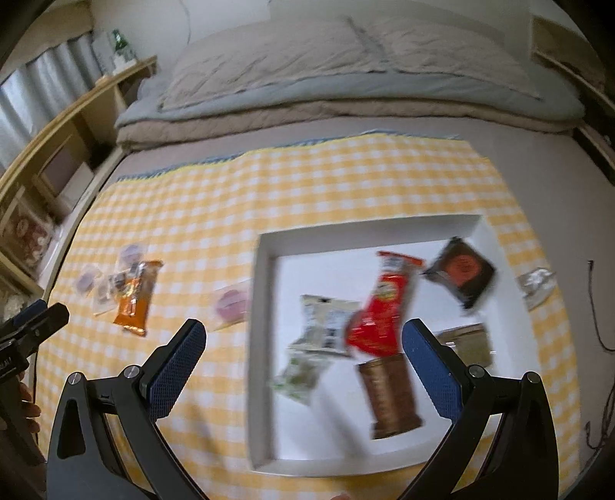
Ranking the surface at (481, 115) and the surface at (462, 307) by depth, the farther comes out as the surface at (481, 115).
The surface at (278, 281) is at a depth of 12.0 in.
From the viewpoint, the surface at (319, 83) is farther than the surface at (477, 314) by approximately 11.6 in.
The scene depth at the surface at (408, 396) is 7.6 in.
